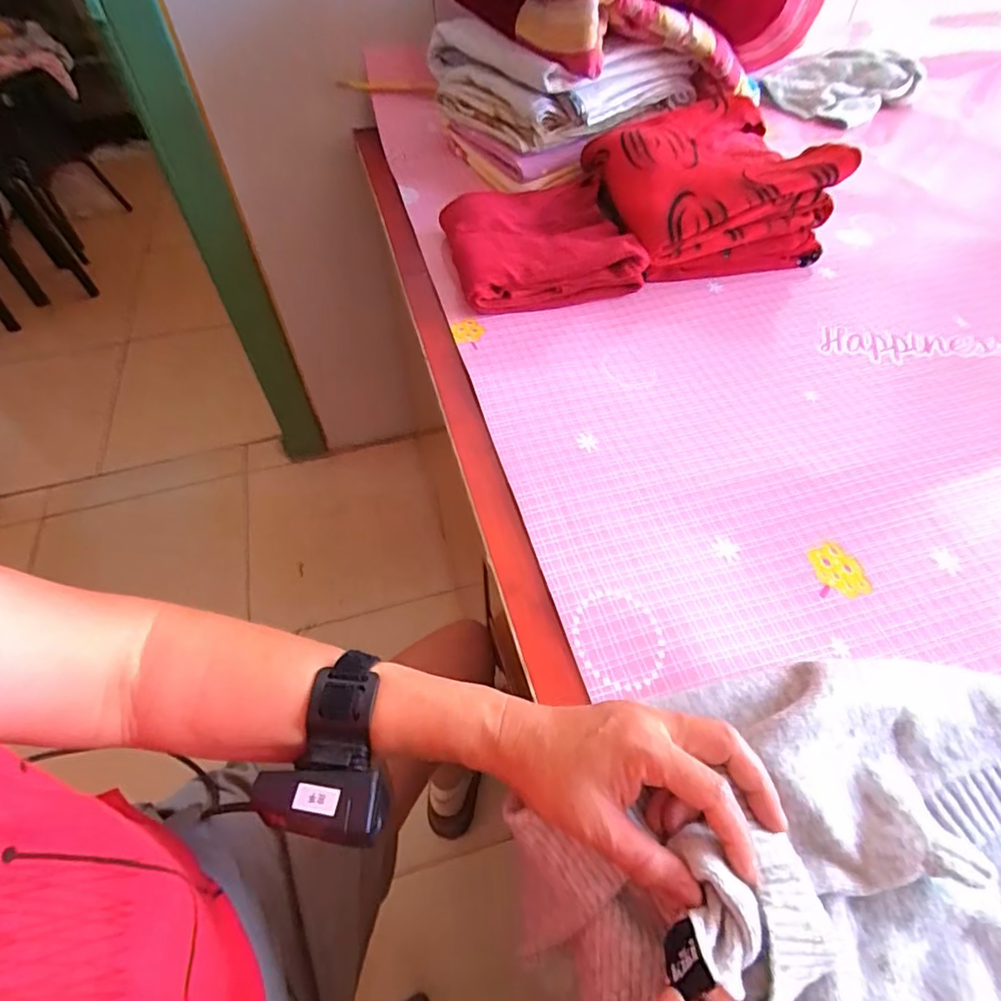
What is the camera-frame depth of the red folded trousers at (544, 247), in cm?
67.6
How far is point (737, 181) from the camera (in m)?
0.624
